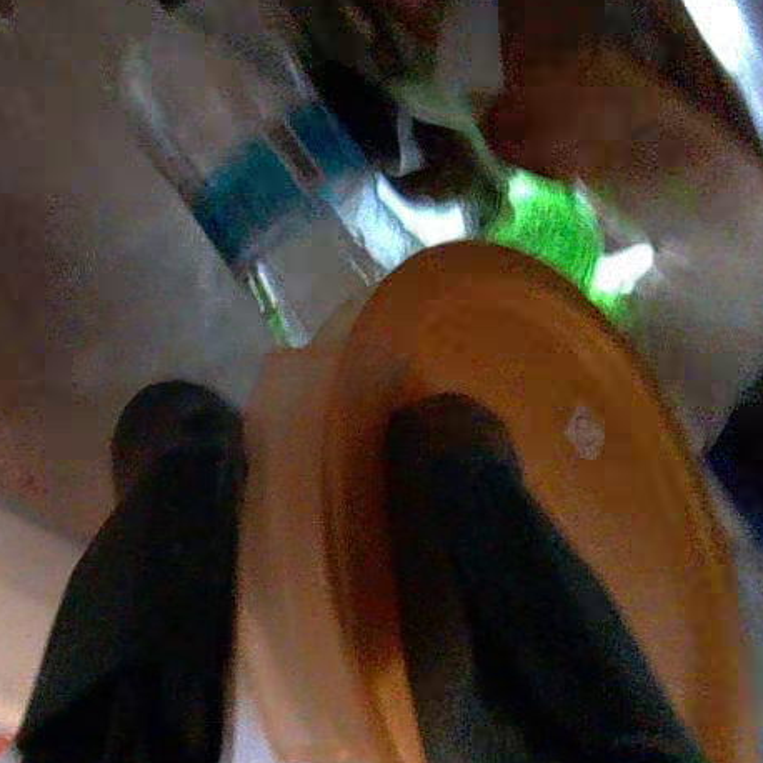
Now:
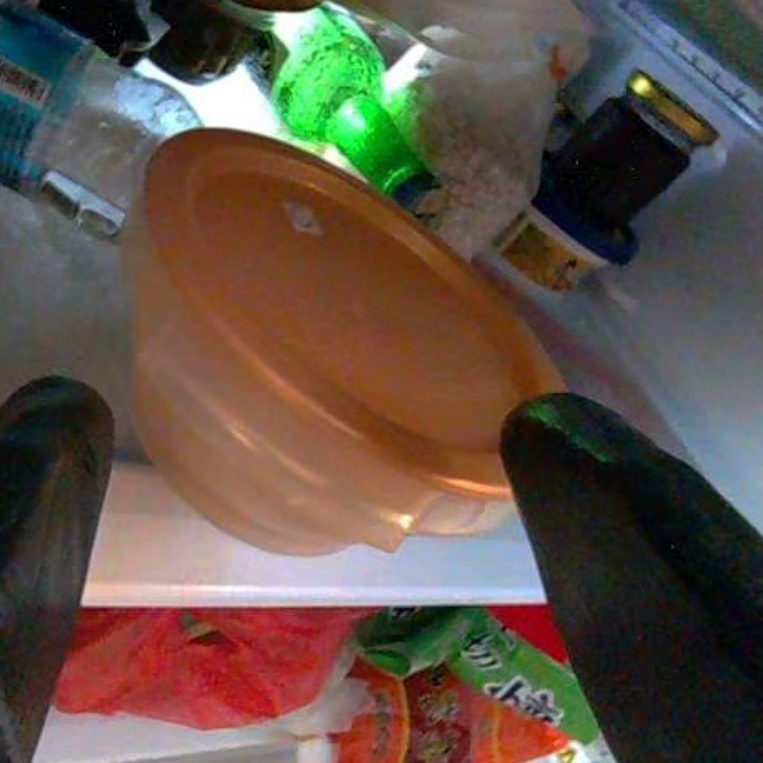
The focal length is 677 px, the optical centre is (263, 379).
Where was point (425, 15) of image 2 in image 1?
[664, 234]
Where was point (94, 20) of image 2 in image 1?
[360, 129]
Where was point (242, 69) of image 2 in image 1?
[460, 217]
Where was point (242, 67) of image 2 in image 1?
[461, 215]
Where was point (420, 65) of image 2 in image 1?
[640, 281]
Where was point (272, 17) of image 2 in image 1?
[513, 177]
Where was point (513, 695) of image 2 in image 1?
out of view
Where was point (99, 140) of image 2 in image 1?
[335, 248]
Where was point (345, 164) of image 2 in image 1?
hidden
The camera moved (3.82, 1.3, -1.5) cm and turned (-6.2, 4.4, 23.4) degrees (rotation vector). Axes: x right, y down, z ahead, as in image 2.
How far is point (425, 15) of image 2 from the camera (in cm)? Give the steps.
Same point in image 1: (664, 234)
Lens distortion: small
Without the rotation = (664, 234) rotated by (6.2, -4.4, -23.4) degrees = (509, 25)
Disparity in x = 509 − 425 = 84 px
Pixels from centre = 509 − 263 = 246 px
Depth = (focal length × move right − pixels from centre × move ahead) ÷ disparity = (677 × 3.82 − 246 × (-1.5)) ÷ 84 = (2586.14 − (-369)) ÷ 84 = 2955.14 ÷ 84 = 35.2 cm
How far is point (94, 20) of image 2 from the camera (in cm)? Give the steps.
Same point in image 1: (360, 129)
Lens distortion: small
Without the rotation = (360, 129) rotated by (6.2, -4.4, -23.4) degrees = (185, 36)
Disparity in x = 185 − 94 = 91 px
Pixels from centre = 185 − 263 = -78 px
Depth = (focal length × move right − pixels from centre × move ahead) ÷ disparity = (677 × 3.82 − (-78) × (-1.5)) ÷ 91 = (2586.14 − 117) ÷ 91 = 2469.14 ÷ 91 = 27.1 cm
